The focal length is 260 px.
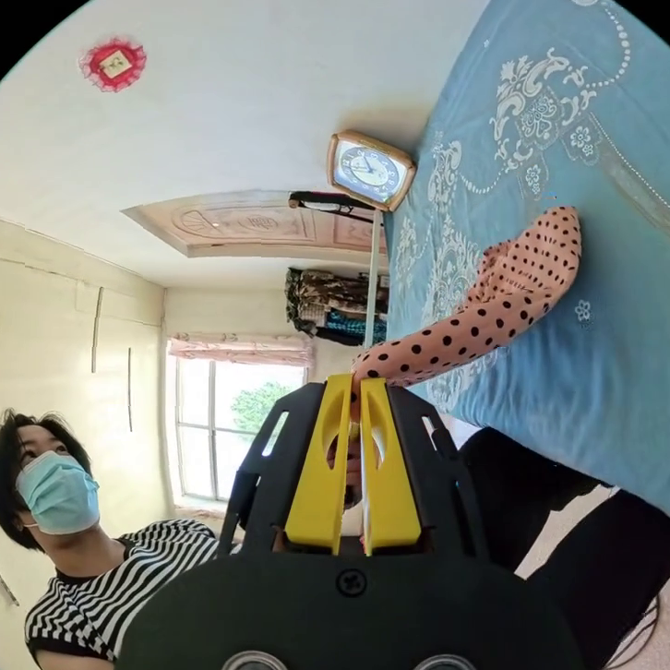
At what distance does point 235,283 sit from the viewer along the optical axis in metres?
2.66

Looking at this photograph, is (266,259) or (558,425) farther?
(266,259)

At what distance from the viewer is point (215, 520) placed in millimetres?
2497

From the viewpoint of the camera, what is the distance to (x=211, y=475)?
2875mm

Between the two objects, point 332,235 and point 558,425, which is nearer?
point 558,425

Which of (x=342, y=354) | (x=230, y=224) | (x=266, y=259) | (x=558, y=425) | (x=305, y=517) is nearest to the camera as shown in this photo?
(x=305, y=517)

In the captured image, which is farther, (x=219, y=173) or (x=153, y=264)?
(x=153, y=264)

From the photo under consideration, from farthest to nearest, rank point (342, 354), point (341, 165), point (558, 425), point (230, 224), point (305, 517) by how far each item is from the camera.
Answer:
point (342, 354) > point (230, 224) > point (341, 165) > point (558, 425) > point (305, 517)

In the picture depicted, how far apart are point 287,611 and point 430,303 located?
616 millimetres

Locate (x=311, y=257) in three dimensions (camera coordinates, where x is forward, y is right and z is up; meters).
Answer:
(1.976, -0.183, 0.596)

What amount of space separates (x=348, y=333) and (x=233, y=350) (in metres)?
1.31

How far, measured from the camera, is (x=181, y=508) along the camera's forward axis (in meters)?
2.59

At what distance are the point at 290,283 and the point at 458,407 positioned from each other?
200.0 centimetres

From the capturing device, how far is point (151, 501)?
2358 millimetres

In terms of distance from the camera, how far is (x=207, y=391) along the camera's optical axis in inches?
115.42

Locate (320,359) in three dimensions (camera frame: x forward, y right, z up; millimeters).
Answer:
(2761, -156, -256)

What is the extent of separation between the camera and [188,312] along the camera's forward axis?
2794 mm

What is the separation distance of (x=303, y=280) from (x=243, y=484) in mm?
2157

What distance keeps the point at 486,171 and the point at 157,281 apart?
3156 mm

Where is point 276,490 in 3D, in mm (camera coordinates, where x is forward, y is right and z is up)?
(63, -17, -43)

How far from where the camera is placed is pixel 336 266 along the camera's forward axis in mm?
2092

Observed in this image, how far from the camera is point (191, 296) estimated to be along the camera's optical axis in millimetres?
2800

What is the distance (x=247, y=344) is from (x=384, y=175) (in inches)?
89.84
